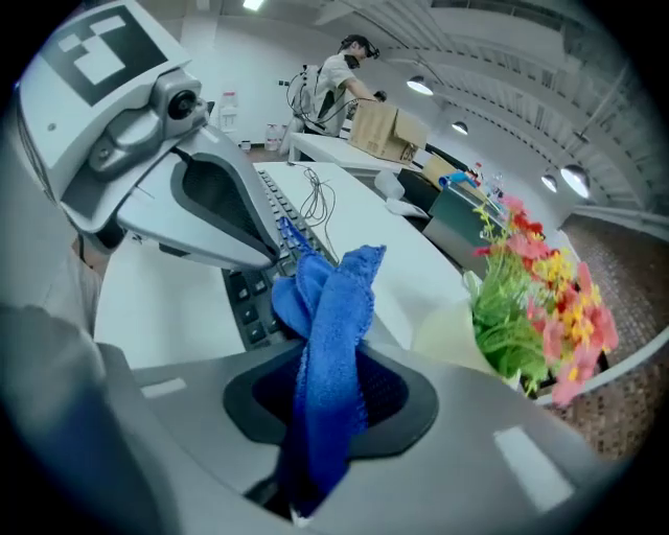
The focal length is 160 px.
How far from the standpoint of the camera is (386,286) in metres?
0.217

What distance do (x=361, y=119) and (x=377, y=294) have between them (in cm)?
108.6

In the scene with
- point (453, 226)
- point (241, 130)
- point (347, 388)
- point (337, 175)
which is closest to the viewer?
point (347, 388)

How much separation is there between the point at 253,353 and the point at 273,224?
0.089 meters

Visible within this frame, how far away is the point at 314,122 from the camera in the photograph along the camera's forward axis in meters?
1.042

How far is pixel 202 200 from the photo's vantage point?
0.090m

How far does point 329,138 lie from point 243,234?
46.11 inches

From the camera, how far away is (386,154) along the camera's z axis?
2.627ft

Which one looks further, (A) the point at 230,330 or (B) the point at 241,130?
(B) the point at 241,130

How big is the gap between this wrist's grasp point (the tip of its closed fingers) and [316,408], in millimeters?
51

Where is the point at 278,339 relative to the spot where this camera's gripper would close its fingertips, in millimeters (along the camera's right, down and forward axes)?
(-43, 13, 20)

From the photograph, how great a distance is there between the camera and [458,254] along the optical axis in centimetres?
30.5

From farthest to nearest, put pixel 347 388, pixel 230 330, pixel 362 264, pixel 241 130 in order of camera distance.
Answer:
1. pixel 241 130
2. pixel 230 330
3. pixel 362 264
4. pixel 347 388

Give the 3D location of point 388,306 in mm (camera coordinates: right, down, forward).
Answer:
(69, 56, 197)

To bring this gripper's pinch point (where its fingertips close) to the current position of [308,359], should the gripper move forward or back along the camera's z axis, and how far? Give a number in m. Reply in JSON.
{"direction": "back", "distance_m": 0.033}

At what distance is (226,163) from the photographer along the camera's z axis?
0.082 metres

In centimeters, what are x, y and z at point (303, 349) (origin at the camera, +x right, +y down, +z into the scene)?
(-1.8, 4.9, 8.3)

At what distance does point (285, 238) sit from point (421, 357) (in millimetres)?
185

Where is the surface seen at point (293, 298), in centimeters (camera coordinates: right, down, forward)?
(-3.2, 2.6, 11.5)

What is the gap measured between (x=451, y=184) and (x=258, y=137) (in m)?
3.620

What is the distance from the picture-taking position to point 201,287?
0.494 feet

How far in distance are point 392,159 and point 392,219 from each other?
79.0cm

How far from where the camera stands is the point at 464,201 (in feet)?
0.814

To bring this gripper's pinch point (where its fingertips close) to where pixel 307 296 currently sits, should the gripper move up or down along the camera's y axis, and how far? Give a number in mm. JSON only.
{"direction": "up", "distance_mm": 31}

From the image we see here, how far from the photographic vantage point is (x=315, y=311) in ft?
0.327

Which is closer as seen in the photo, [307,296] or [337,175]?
[307,296]

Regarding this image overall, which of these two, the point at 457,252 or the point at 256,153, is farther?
the point at 256,153
